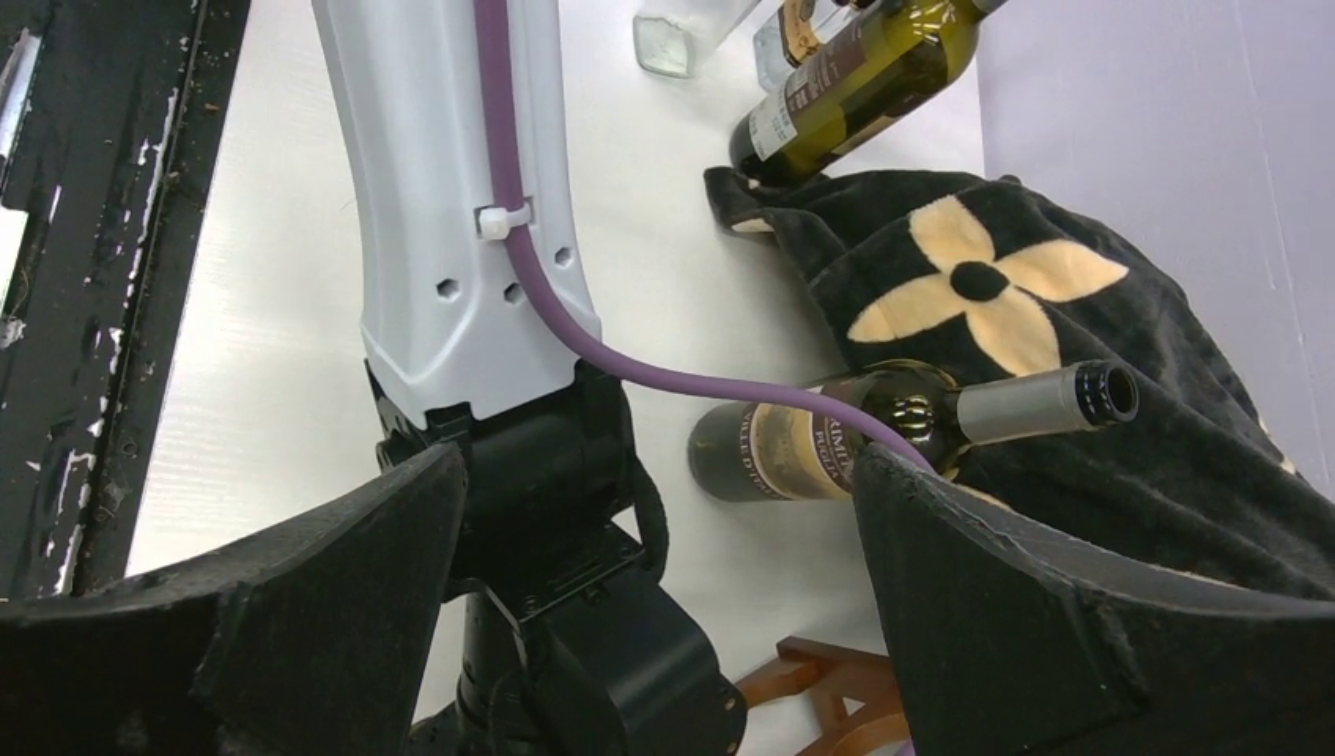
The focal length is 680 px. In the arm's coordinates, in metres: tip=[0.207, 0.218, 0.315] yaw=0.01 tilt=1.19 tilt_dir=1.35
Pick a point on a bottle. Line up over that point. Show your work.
Bottle: at (772, 452)
Where the gripper would land: (535, 484)
Offset right in the picture ≈ 0.189 m
Offset up in the picture ≈ 0.037 m
Picture right, in the arm's axes = (cos(yaw), sin(yaw)) = (cos(0.01), sin(0.01)) = (1.000, 0.010)
Picture up, in the arm's axes = (-sin(yaw), cos(yaw)) = (-0.010, 1.000)
Move = offset right × picture right + offset up × picture up = 0.189 × (1.000, 0.010) + 0.037 × (-0.010, 1.000) = (0.189, 0.039) m
Target = tip + move = (0.207, 0.218) + (0.189, 0.039) = (0.396, 0.257) m
Length of the move = √(0.189² + 0.039²) = 0.193 m
Lined up before moving (within 0.02 m)? 0.193 ≥ 0.02, so no
